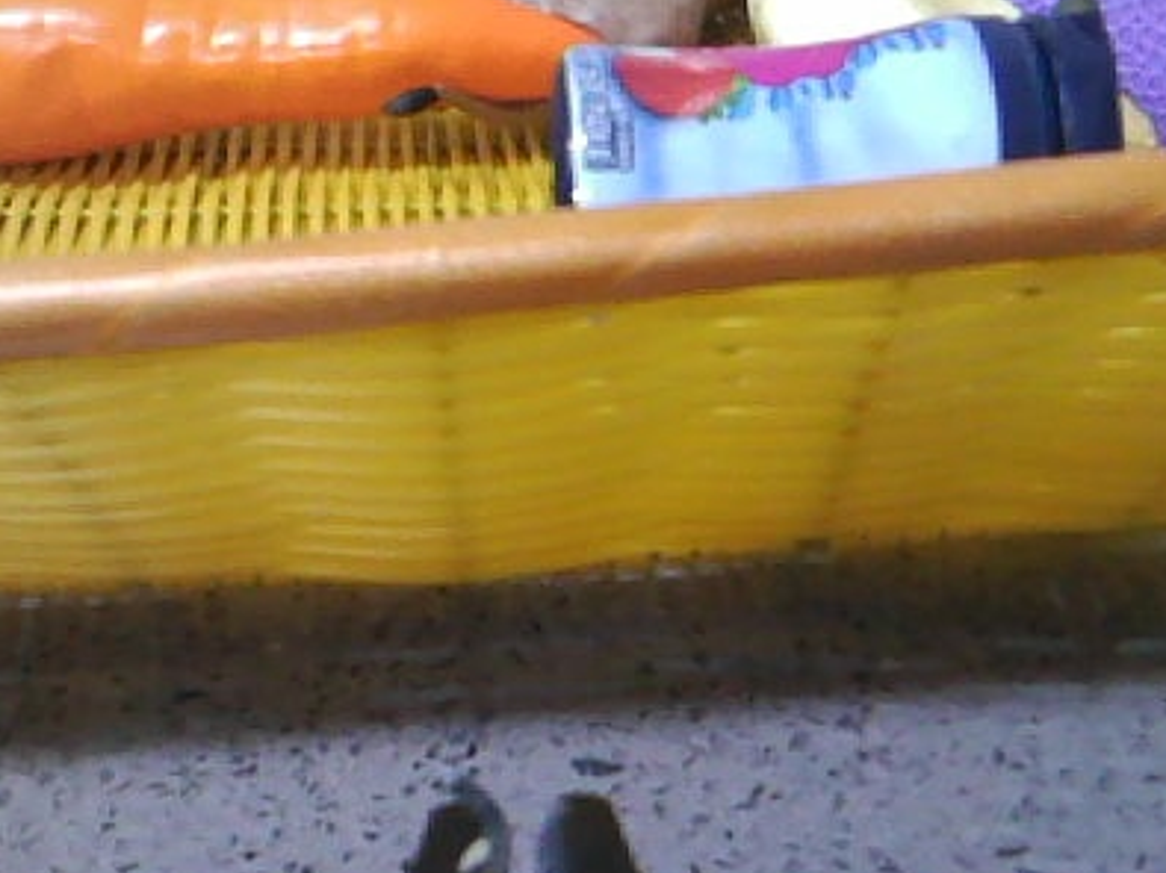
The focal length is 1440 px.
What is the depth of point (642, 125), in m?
0.20
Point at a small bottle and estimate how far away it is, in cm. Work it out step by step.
Location: (949, 95)
Edge pixels: (552, 131), (1113, 73)
Size in the image = sqrt((1113 - 552)^2 + (131 - 73)^2) = 564 px
True size ≈ 7.8 cm
Distance from the camera = focal length * true size / size in the image = 1440 * 7.8 / 564 = 19.9 cm
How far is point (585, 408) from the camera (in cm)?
14.8
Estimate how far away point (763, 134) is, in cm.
20.4
